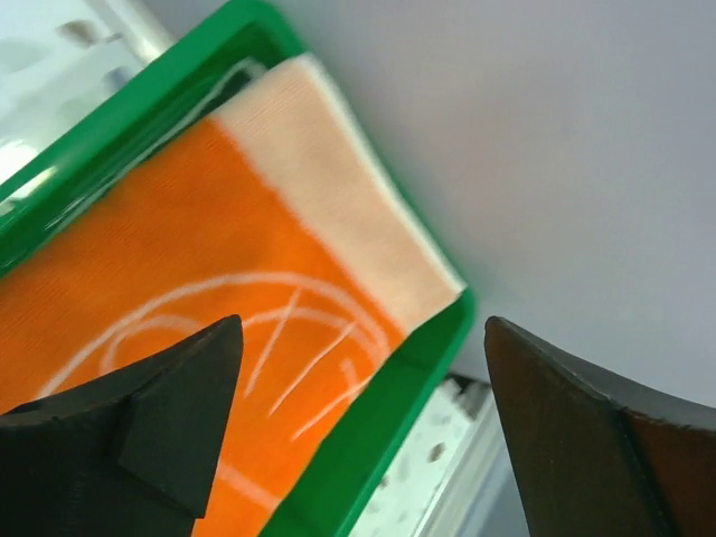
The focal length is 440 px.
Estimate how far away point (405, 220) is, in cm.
25.3
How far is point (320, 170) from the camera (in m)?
0.228
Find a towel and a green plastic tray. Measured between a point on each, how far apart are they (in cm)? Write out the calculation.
Towel: pixel (266, 217), depth ≈ 22.2 cm
Green plastic tray: pixel (81, 167), depth ≈ 16.5 cm
Offset across the image ≈ 5.9 cm
Depth offset = 22.2 − 16.5 = 5.7 cm
Distance = √(offset across the image² + depth offset²) = √(5.9² + 5.7²) = 8.2 cm
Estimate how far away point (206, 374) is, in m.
0.115
